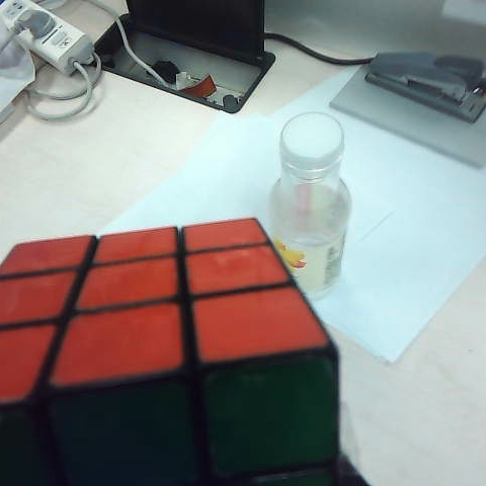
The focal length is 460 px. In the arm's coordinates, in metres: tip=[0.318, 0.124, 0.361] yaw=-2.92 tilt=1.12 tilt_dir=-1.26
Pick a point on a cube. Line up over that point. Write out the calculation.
Cube: at (139, 314)
Going straight down, the gripper lands at: (164, 420)
Offset right in the image ≈ 0.002 m
Offset up in the image ≈ 0.012 m
Image right, in the arm's axes = (cos(yaw), sin(yaw)) = (cos(-2.92), sin(-2.92)) = (-0.976, -0.220)
Image up, in the arm's axes = (-sin(yaw), cos(yaw)) = (0.220, -0.976)
Move = offset right · image right + offset up · image up = 0.002 · (-0.976, -0.220) + 0.012 · (0.220, -0.976) = (0.001, -0.012) m
New position = tip + move = (0.318, 0.124) + (0.001, -0.012) = (0.319, 0.112) m
Distance to move = √(0.001² + (-0.012)²) = 0.012 m
Already lined up (within 0.02 m)? 0.012 < 0.02, so yes
